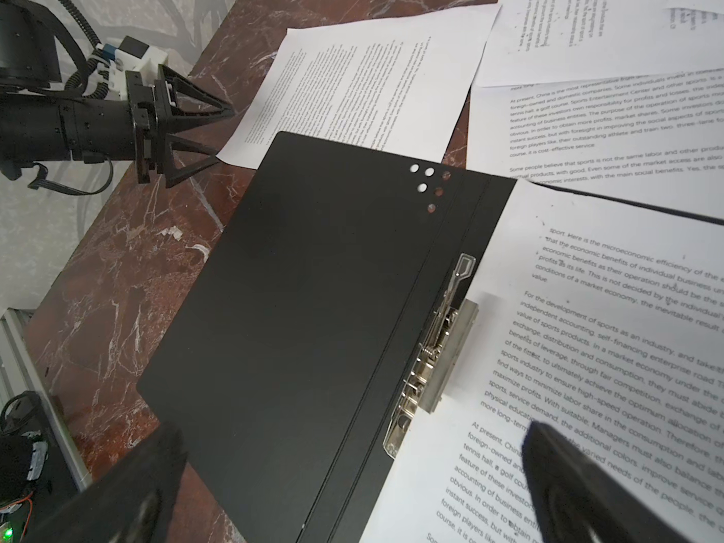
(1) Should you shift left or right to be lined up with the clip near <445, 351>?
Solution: right
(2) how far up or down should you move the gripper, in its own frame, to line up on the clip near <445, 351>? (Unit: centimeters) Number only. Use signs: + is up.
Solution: -6
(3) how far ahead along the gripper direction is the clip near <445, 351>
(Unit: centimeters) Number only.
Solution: 10
